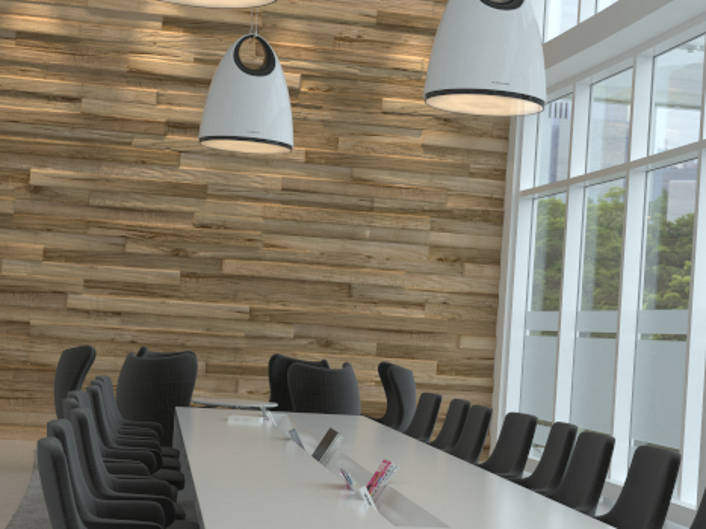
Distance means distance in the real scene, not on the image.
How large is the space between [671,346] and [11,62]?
812 cm

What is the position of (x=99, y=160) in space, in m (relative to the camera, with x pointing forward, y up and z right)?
(15.45, 1.15, -2.83)

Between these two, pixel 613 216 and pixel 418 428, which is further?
pixel 613 216

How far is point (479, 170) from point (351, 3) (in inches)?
95.8

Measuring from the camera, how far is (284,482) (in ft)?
18.9

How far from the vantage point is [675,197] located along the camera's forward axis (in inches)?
468

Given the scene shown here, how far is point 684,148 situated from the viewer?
11.4 metres

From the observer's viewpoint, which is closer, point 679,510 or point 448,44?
point 448,44

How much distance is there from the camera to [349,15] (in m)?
15.8

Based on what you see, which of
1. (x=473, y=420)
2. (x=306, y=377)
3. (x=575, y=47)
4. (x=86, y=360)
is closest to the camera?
(x=473, y=420)

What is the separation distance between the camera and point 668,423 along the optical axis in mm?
11610

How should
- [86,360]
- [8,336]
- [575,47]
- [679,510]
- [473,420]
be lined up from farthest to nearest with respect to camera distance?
[8,336] > [575,47] > [86,360] > [679,510] > [473,420]

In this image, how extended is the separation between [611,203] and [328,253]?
3.72m

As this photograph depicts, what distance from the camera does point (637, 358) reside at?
1244cm

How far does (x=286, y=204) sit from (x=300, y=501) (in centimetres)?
1064

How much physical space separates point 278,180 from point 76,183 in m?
2.25

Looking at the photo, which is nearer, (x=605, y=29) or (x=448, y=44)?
(x=448, y=44)

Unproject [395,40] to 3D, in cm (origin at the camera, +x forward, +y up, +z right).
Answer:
(1589, 262, 51)

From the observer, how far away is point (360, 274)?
15671 millimetres

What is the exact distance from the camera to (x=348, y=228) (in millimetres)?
15706

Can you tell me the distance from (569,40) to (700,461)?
19.2 ft

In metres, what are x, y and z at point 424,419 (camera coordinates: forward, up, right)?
(10.55, -1.23, 0.56)

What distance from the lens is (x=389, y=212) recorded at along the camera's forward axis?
51.7 feet
